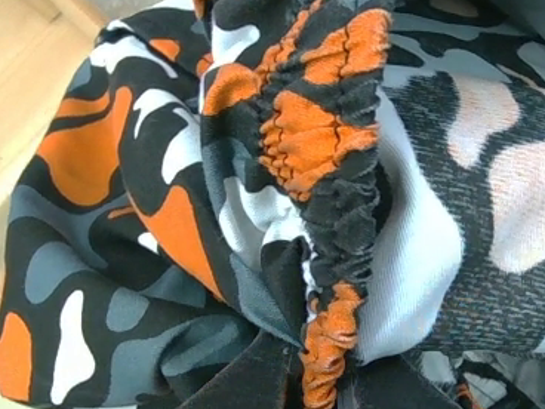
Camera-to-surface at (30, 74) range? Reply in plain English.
464 millimetres, roughly.

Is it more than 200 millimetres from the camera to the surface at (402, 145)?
No.

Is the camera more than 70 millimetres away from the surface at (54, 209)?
Yes.

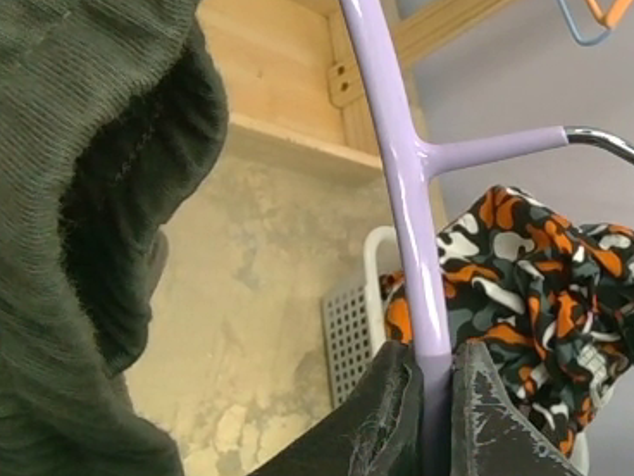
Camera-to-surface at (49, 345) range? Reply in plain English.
124 millimetres, roughly.

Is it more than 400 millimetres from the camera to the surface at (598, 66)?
Yes.

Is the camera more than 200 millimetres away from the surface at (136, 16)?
No.

